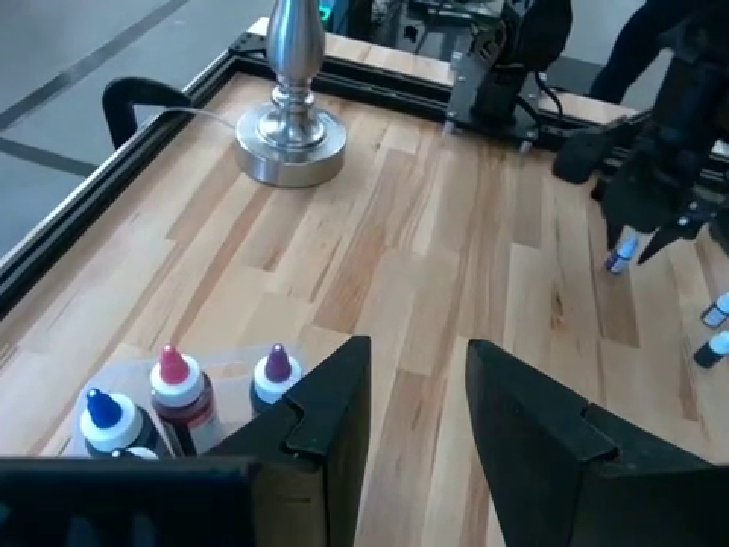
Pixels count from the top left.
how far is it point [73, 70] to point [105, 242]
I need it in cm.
~222.3 cm
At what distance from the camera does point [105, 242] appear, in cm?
~47.7 cm
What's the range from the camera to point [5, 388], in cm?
~37.2 cm
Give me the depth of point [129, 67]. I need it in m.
~2.286 m
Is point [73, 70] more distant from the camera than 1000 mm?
yes
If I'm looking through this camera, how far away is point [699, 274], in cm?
~55.3 cm
